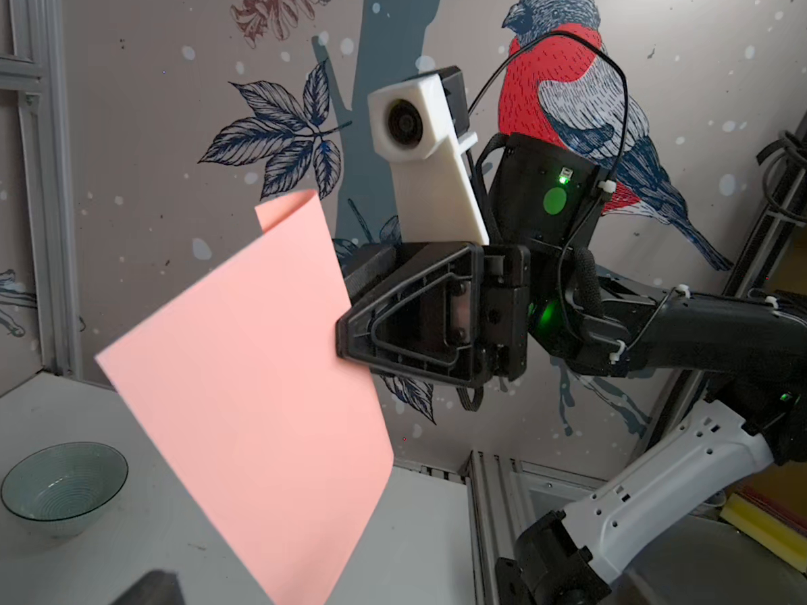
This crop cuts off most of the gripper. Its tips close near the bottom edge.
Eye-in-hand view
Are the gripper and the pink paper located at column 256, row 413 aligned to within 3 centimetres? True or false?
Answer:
false
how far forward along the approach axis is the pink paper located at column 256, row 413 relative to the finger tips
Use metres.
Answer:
0.054
